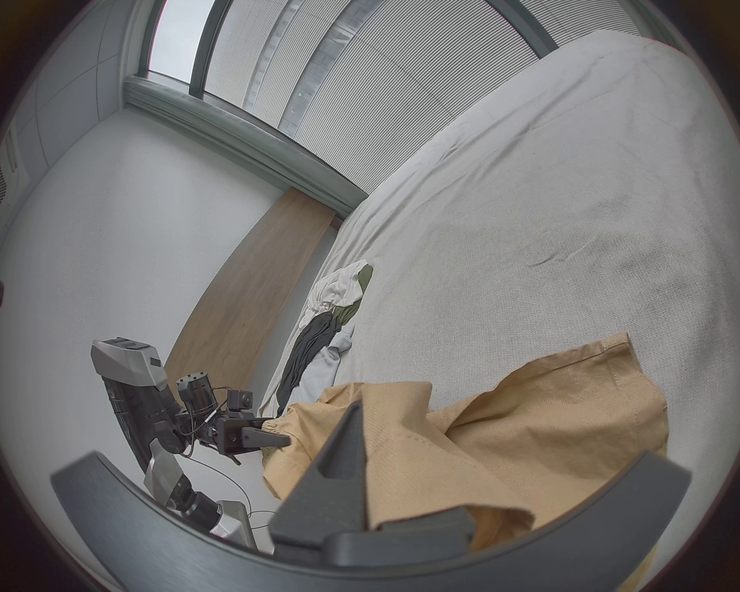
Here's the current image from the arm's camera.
**Question:** Need depth of point 463,122 from the camera. (Unit: inches) No need to be exact. Spell it out.
**Answer:** twenty-two inches

**Question:** Checking: how far is point 246,145 from point 228,280? (Unit: inches) No need to be exact. Spell it out.
**Answer:** thirty-six inches

**Question:** Guess how far point 538,228 is from the lens. (Unit: inches) No need to be exact. Spell it out.
**Answer:** seven inches

**Question:** Next: point 232,302 or point 429,239, which is closer to the camera?
**Answer:** point 429,239

**Question:** If I drew a straight line from point 232,302 to point 463,122, how long would it be? (Unit: inches) No need to be exact. Spell it out.
**Answer:** fifty inches

